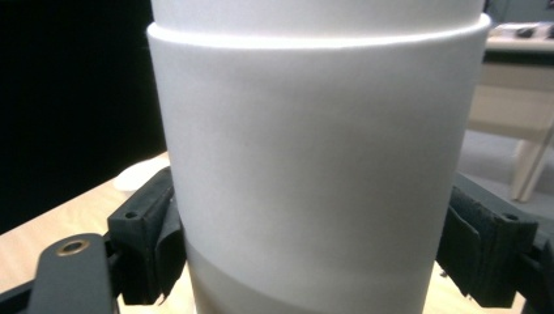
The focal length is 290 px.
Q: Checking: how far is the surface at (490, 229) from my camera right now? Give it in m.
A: Approximately 0.068 meters.
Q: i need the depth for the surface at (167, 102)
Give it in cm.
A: Roughly 5.6 centimeters.
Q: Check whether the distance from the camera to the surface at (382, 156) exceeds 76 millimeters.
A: no
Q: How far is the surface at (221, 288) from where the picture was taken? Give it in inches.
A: Depth: 2.6 inches.
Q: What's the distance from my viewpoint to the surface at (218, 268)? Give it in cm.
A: Approximately 6.3 centimeters.
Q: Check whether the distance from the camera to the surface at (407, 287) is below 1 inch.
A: no
